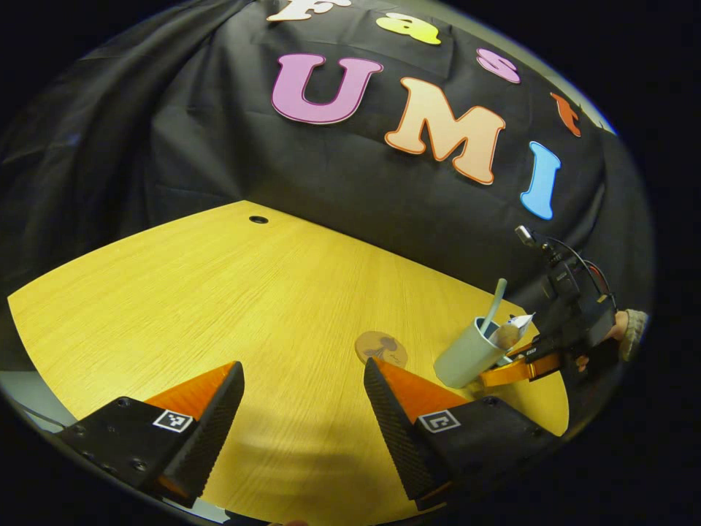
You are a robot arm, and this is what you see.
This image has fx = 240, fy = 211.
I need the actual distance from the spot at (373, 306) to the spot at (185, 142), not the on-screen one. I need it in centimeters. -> 73.1 centimeters
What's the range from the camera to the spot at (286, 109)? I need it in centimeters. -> 52.1 centimeters
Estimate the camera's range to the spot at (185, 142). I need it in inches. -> 19.1 inches
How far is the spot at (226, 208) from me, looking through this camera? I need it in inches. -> 23.6 inches
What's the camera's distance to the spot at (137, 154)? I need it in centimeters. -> 39.5 centimeters
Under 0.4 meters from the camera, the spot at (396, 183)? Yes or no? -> no
